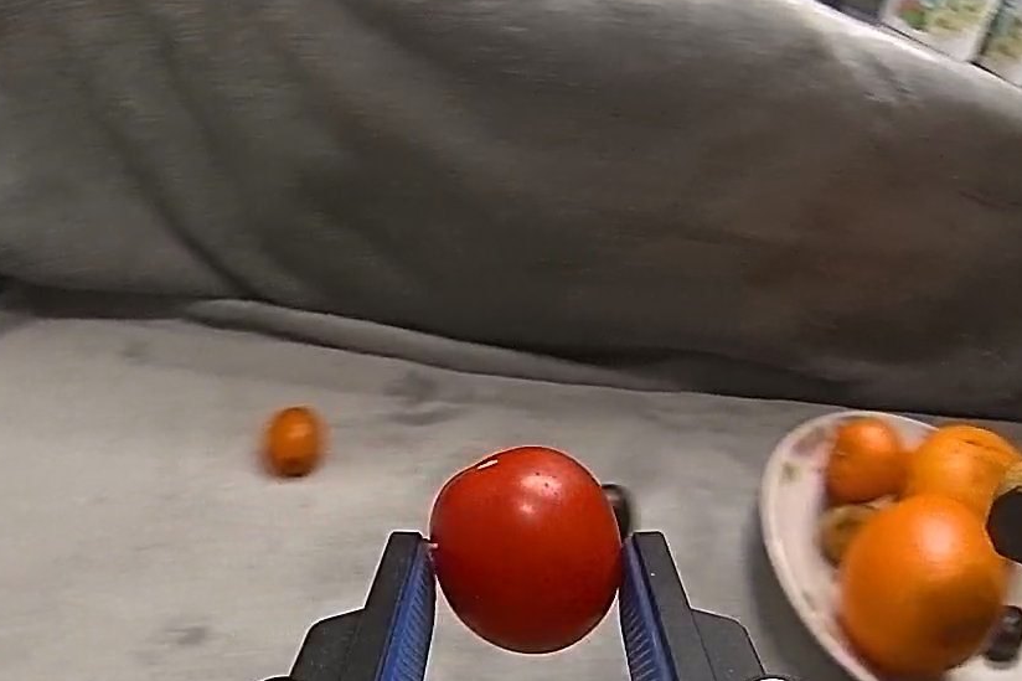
> If a robot used the red tomato located at (525, 532)'s position as its estimate of where the small orange fruit located at (924, 572) is, which way would that estimate be off in the image, left or right?
Left.
> After rotating the picture half a turn, is the small orange fruit located at (924, 572) on the right or left of the red tomato located at (525, 532)?
Left.
> In the sentence 'the small orange fruit located at (924, 572) is ___ than the red tomato located at (525, 532)', which word makes the sentence true, smaller or bigger?
Bigger.
> Comparing the red tomato located at (525, 532) with the small orange fruit located at (924, 572), is it an error to call the red tomato located at (525, 532) the smaller one?
No.
